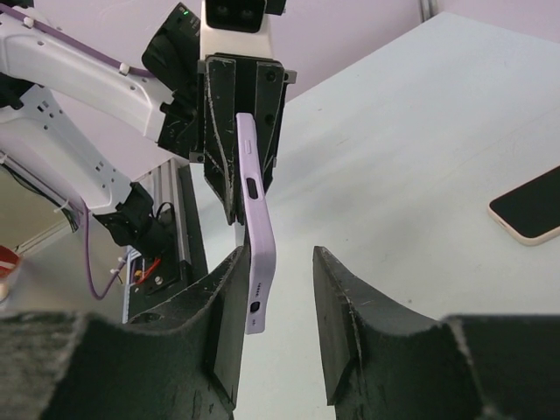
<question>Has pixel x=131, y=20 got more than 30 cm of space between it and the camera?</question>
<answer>Yes</answer>
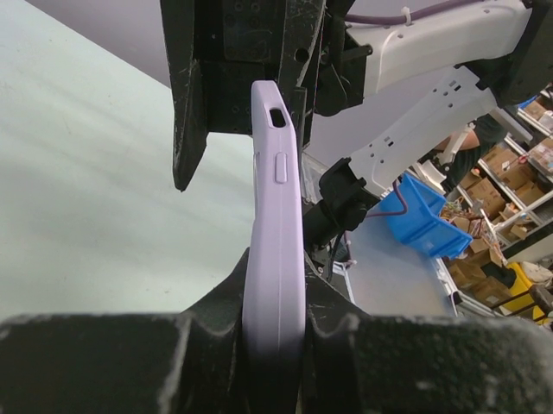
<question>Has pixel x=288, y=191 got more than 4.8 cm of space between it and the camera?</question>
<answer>Yes</answer>
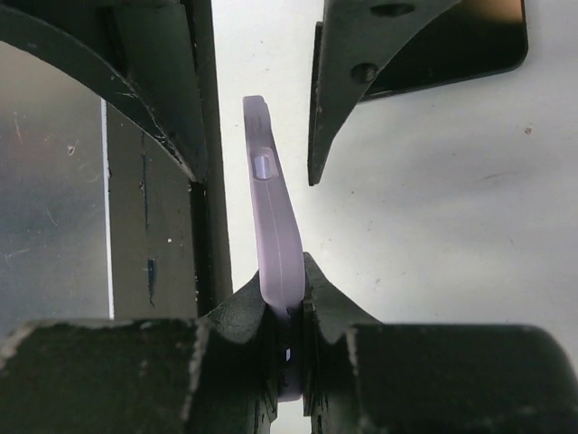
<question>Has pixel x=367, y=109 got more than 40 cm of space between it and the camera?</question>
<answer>No</answer>
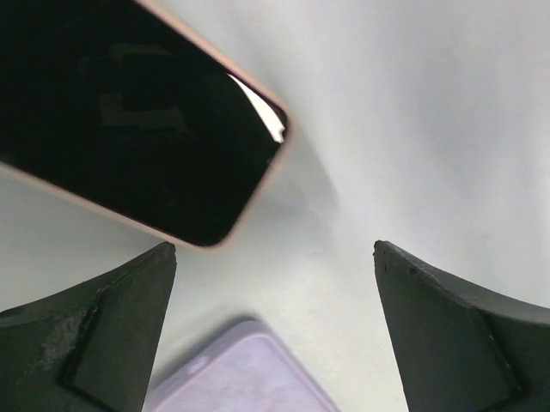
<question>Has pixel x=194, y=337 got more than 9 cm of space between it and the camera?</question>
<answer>Yes</answer>
